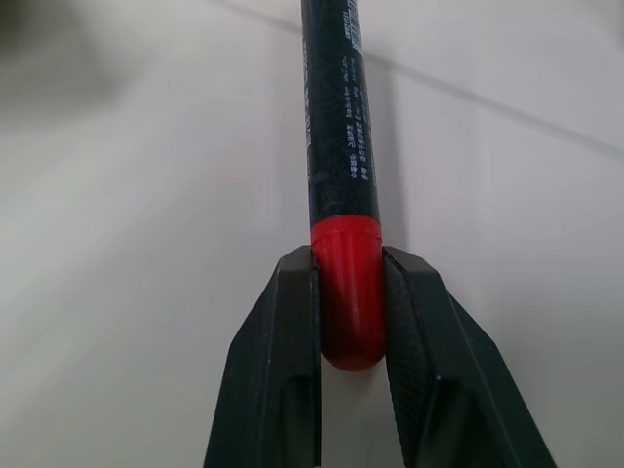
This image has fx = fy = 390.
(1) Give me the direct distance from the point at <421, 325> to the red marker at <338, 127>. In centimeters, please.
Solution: About 5.4 cm
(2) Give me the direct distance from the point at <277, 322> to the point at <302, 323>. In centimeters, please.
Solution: About 0.4 cm
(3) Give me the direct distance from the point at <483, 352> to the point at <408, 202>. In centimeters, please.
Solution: About 6.2 cm
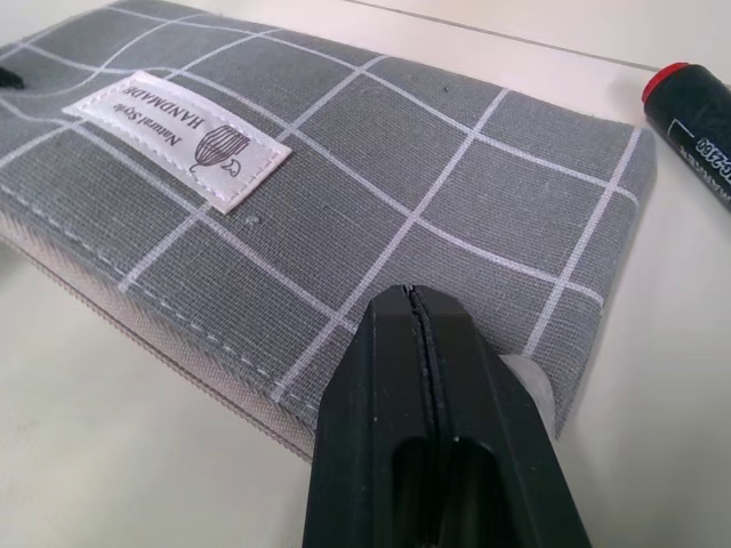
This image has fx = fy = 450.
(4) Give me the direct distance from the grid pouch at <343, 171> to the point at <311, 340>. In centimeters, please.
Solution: About 4.7 cm
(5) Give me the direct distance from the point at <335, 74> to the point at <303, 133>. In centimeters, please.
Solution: About 2.7 cm
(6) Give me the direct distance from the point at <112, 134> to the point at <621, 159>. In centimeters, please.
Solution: About 13.5 cm
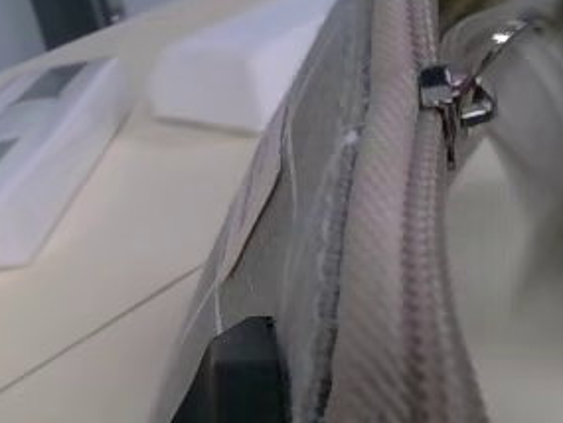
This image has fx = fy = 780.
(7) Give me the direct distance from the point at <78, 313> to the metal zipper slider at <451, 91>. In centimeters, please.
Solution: About 21.7 cm
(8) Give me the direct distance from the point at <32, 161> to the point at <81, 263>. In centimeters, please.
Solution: About 5.7 cm
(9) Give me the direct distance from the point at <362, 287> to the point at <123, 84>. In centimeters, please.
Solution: About 40.5 cm
